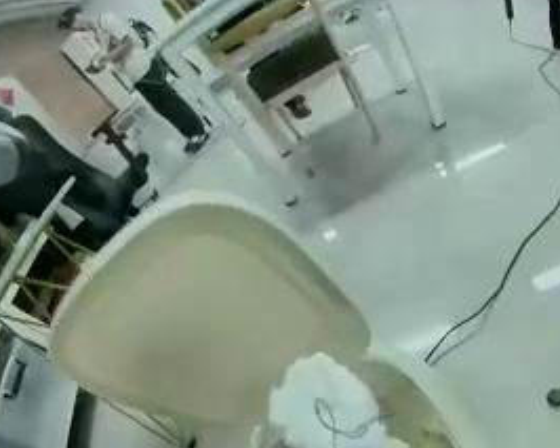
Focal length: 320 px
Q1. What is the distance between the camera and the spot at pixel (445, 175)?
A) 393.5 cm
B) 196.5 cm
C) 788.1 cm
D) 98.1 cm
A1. D) 98.1 cm

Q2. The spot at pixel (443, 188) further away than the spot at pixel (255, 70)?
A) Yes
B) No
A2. B) No

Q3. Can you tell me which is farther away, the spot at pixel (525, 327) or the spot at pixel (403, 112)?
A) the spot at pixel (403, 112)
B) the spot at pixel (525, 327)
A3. A) the spot at pixel (403, 112)

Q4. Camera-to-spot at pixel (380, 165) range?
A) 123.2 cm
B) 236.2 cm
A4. A) 123.2 cm

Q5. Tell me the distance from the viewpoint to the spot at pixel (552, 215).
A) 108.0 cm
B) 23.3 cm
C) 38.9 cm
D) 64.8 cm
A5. D) 64.8 cm

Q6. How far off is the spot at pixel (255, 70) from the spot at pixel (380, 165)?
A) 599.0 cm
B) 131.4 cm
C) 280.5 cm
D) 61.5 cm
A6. D) 61.5 cm

